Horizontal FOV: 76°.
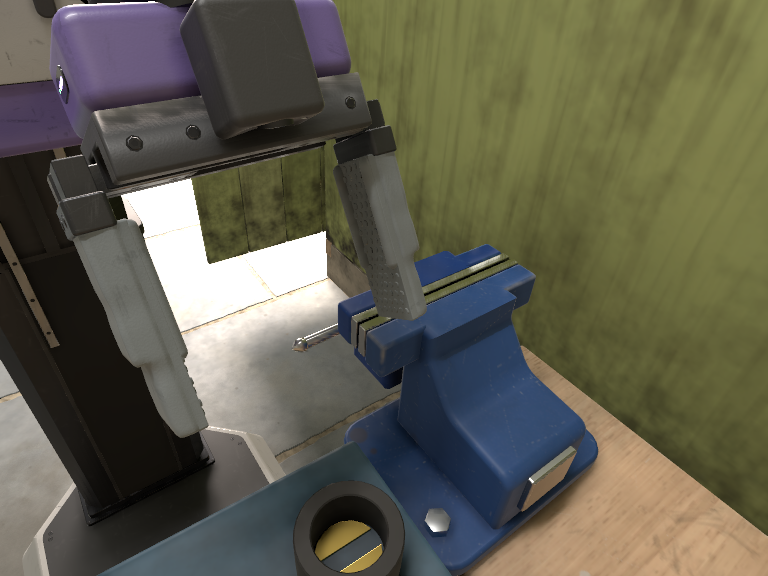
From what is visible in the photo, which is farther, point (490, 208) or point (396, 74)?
point (396, 74)

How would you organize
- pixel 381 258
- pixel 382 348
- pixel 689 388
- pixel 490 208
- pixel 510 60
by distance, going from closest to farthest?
pixel 381 258
pixel 382 348
pixel 689 388
pixel 510 60
pixel 490 208

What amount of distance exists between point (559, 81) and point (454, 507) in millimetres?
821

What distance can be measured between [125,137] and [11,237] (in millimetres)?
614

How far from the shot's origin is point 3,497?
1227 millimetres

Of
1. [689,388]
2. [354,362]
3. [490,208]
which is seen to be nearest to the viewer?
[689,388]

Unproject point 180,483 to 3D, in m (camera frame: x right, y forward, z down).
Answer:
(-0.420, 1.018, 0.404)

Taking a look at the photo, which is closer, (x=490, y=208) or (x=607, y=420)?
(x=607, y=420)

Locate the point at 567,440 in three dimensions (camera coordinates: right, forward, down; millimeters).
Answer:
(119, 320, 99)

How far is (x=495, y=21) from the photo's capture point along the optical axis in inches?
38.26

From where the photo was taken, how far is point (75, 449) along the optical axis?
839 mm

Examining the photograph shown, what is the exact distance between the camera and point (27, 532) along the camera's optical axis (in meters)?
1.164

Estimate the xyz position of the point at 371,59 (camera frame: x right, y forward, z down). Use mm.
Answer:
(-34, 1328, -616)

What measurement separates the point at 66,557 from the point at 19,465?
55.5 cm

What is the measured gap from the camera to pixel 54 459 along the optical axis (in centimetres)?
131.5

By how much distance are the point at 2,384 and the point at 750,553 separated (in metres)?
1.833

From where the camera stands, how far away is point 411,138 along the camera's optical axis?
4.264 ft

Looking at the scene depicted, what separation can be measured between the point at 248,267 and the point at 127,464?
1.202m

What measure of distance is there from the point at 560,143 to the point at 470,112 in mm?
245

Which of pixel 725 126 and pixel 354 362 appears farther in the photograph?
pixel 354 362

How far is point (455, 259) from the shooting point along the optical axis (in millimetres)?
375

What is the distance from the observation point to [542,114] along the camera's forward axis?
3.130 feet

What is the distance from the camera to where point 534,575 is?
317mm
